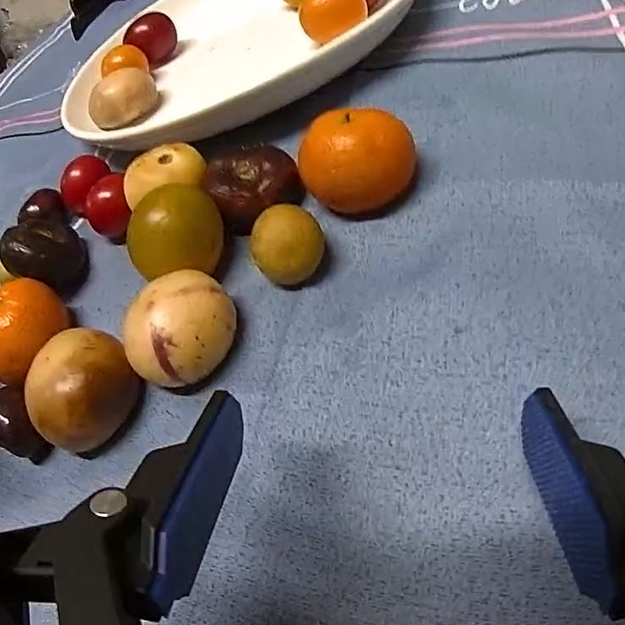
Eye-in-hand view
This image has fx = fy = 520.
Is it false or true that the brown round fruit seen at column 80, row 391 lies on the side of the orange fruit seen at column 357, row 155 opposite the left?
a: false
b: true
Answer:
a
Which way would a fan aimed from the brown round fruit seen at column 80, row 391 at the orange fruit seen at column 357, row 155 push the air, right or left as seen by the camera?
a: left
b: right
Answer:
b
